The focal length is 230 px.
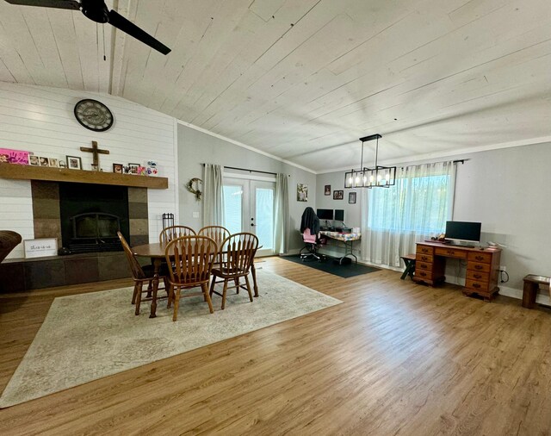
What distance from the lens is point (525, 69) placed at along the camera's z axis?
2.15 m

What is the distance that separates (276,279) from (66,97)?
466 centimetres

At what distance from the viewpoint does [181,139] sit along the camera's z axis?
4785 millimetres

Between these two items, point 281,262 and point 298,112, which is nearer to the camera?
point 298,112

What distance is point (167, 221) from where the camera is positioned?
15.3ft

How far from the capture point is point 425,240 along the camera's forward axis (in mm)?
4453

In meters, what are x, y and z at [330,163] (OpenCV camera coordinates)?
(1.42, -1.42, 6.04)

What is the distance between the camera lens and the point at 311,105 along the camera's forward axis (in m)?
3.37

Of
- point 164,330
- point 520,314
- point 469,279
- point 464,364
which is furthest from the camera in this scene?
point 469,279

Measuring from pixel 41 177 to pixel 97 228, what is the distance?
3.60 ft

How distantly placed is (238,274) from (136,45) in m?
2.96

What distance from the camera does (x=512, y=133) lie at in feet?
11.1

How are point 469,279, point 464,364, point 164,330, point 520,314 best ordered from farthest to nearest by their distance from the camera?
point 469,279 > point 520,314 > point 164,330 > point 464,364

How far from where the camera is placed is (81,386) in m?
1.69

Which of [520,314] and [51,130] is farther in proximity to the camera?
[51,130]

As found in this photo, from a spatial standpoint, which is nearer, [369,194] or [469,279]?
[469,279]

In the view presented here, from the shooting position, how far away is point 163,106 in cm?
422

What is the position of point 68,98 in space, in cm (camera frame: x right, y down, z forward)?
(-342, -197, 384)

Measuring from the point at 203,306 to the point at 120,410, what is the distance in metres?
1.55

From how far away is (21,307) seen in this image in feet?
9.58

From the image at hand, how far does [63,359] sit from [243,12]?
334cm

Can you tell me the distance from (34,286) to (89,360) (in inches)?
103

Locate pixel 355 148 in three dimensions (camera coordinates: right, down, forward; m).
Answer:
(1.67, -1.46, 4.89)
